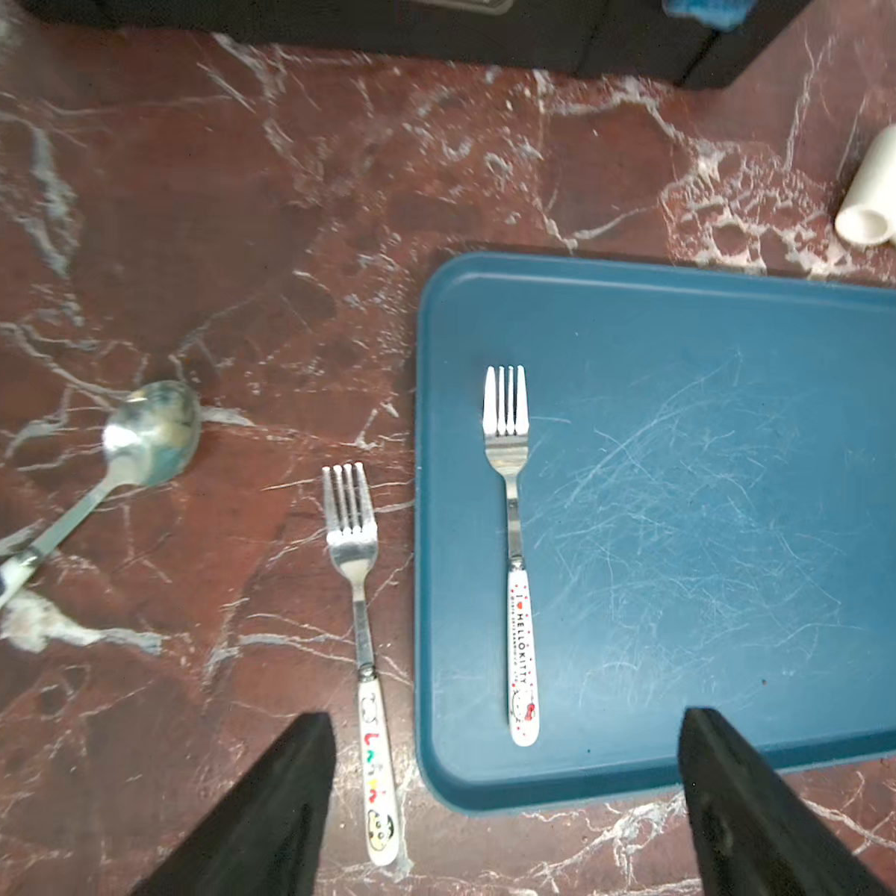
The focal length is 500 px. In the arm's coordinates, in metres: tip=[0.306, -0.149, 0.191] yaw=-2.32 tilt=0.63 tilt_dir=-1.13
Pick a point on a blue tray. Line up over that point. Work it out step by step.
Blue tray: pixel (758, 480)
Where the gripper would land: (421, 591)
Error right in the picture: about 0.198 m
Error up in the picture: about 0.053 m
Picture right, in the arm's axes = (cos(yaw), sin(yaw)) = (cos(-2.32), sin(-2.32)) = (-0.681, -0.732)
Picture up, in the arm's axes = (-sin(yaw), cos(yaw)) = (0.732, -0.681)
Move = error right * picture right + error up * picture up = 0.198 * (-0.681, -0.732) + 0.053 * (0.732, -0.681) = (-0.096, -0.181) m
Target = tip + move = (0.306, -0.149) + (-0.096, -0.181) = (0.210, -0.330) m
Length of the move = sqrt((-0.096)^2 + (-0.181)^2) = 0.205 m
Lined up before the move (within 0.02 m)? 0.205 >= 0.02, so no
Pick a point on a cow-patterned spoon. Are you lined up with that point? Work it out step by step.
Cow-patterned spoon: pixel (151, 431)
Where the gripper would land: (421, 591)
Error right in the picture: about -0.117 m
Error up in the picture: about 0.070 m
Picture right, in the arm's axes = (cos(yaw), sin(yaw)) = (cos(-2.32), sin(-2.32)) = (-0.681, -0.732)
Picture up, in the arm's axes = (-sin(yaw), cos(yaw)) = (0.732, -0.681)
Move = error right * picture right + error up * picture up = -0.117 * (-0.681, -0.732) + 0.070 * (0.732, -0.681) = (0.131, 0.038) m
Target = tip + move = (0.306, -0.149) + (0.131, 0.038) = (0.437, -0.111) m
Length of the move = sqrt(0.131^2 + 0.038^2) = 0.136 m
Lined up (within 0.02 m)? 0.136 >= 0.02, so no
